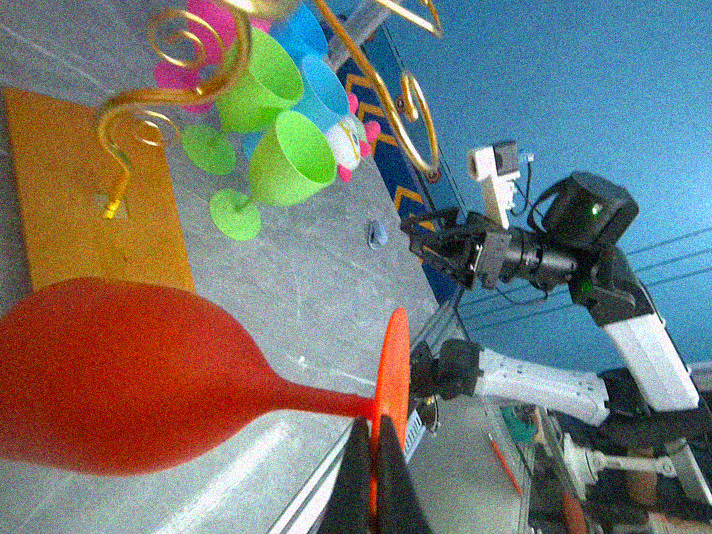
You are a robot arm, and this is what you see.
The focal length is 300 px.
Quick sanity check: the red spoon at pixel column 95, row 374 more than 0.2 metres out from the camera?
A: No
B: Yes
A
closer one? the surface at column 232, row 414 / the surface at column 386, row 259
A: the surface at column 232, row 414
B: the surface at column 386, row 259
A
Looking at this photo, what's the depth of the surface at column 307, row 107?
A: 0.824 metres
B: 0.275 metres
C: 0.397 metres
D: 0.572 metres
C
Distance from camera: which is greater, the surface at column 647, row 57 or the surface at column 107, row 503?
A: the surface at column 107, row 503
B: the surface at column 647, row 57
B
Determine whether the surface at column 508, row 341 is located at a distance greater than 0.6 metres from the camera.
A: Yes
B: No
A
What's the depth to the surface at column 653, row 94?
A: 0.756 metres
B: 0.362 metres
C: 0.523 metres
C
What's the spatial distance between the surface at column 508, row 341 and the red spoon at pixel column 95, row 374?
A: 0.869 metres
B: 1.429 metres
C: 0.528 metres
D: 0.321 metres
A
